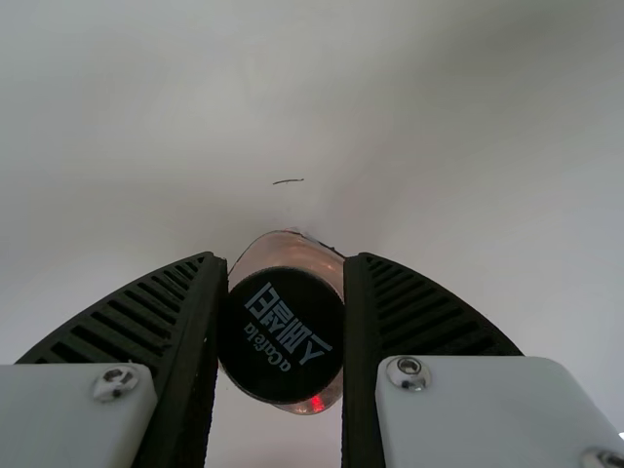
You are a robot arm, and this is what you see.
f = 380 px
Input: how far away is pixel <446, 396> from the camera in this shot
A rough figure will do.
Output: Roughly 7 cm.
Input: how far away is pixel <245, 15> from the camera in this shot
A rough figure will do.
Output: Roughly 30 cm.
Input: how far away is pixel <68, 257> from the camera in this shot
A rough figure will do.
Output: Roughly 28 cm.
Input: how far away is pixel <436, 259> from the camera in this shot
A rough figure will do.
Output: Roughly 28 cm.
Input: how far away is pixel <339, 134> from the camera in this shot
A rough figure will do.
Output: Roughly 29 cm.
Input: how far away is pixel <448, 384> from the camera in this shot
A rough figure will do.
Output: Roughly 7 cm.
